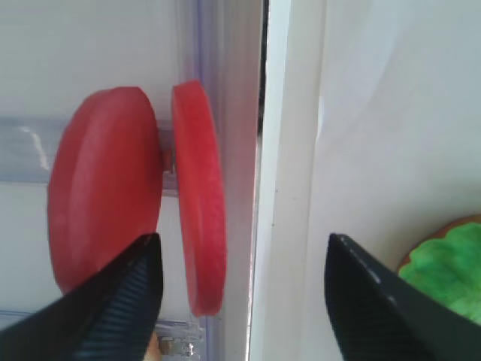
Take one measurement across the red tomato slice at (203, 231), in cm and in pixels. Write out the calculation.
True size ~ 7.2 cm
Endpoints: (190, 82), (211, 313)
Size in the image = sqrt((211 - 190)**2 + (313 - 82)**2) = 232 px
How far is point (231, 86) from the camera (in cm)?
16.2
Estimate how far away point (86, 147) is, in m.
0.101
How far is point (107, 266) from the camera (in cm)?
9.4
